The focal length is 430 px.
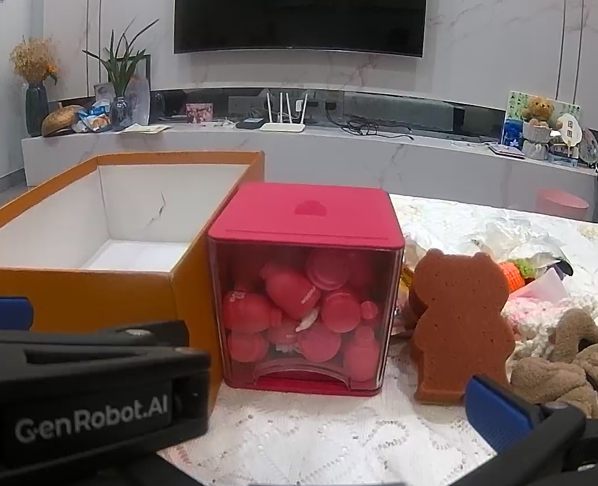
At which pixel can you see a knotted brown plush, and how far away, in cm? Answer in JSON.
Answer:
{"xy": [593, 370], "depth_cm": 23.6}

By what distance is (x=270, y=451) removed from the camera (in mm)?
254

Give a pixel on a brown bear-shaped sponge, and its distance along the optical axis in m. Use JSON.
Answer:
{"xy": [462, 330], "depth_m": 0.294}

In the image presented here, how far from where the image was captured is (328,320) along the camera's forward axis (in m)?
0.277

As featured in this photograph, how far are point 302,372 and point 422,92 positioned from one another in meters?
1.872

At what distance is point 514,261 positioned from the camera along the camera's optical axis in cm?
40.4

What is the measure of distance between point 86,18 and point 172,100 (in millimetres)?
808

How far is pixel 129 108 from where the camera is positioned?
2.100m

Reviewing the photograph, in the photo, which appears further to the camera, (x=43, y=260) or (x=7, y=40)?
(x=7, y=40)

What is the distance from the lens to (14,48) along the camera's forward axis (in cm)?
193.3

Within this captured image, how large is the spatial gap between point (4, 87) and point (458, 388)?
9.446 feet

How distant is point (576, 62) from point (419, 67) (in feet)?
2.617

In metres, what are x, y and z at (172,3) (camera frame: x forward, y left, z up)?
(1.938, 0.681, 1.263)

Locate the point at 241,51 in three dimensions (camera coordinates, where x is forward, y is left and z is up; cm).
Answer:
(198.2, 29.8, 95.8)

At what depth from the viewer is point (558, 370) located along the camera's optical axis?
0.240 meters

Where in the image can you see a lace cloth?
[336, 433]

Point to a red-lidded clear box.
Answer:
(308, 313)

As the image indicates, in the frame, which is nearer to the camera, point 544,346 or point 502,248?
point 544,346

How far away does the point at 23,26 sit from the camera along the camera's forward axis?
2.064 m

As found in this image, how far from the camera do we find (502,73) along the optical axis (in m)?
1.752

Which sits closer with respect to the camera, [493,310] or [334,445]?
[334,445]
